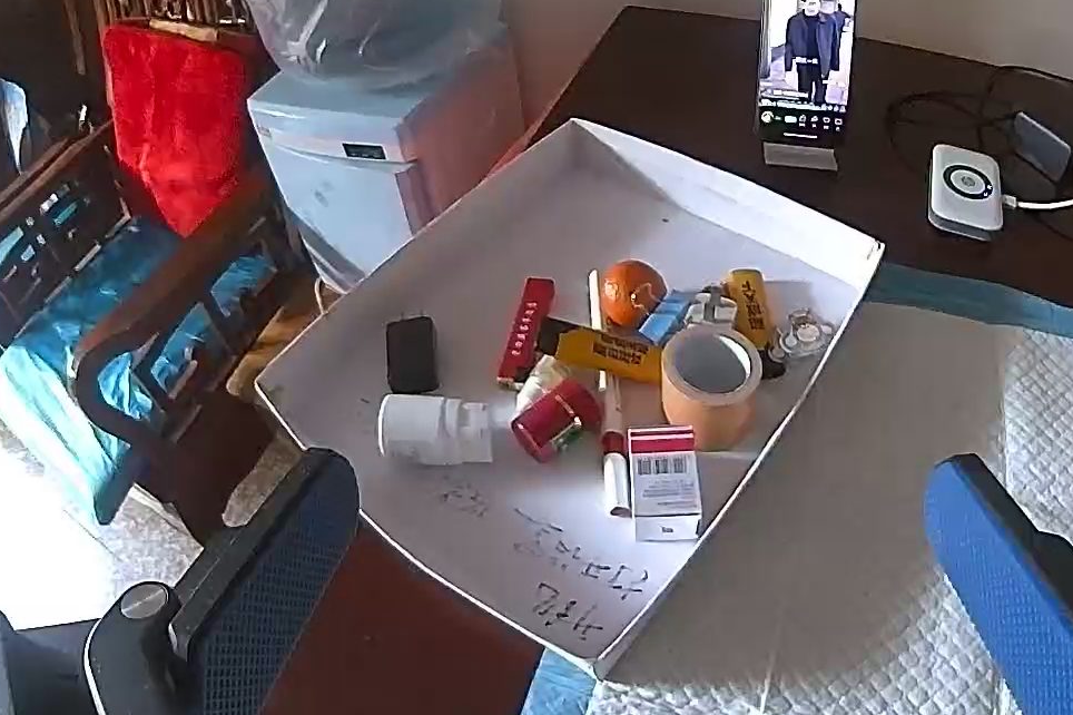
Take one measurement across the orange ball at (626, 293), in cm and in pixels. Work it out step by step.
True span ≈ 4.1 cm
Edge pixels: (604, 318), (650, 266)
Span in the image = √((650 - 604)² + (318 - 266)²) = 69 px
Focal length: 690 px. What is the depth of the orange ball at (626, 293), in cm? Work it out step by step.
Depth = focal length × true span / span in the image = 690 × 4.1 / 69 = 41.0 cm
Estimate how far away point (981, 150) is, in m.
0.55
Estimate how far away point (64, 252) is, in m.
1.01
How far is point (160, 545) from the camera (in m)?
0.99
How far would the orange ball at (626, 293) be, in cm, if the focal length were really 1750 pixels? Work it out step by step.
Depth = focal length × true span / span in the image = 1750 × 4.1 / 69 = 104.0 cm
